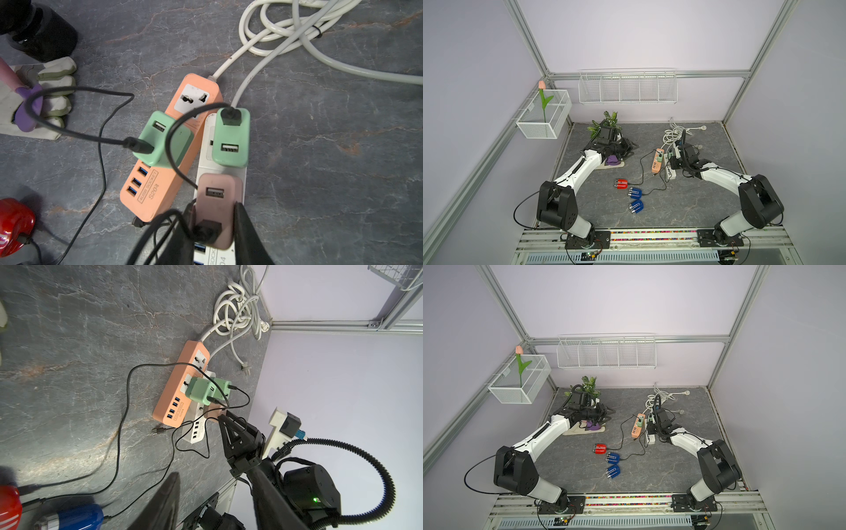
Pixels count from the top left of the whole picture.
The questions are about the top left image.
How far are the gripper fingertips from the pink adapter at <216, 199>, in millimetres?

Roughly 16 mm.

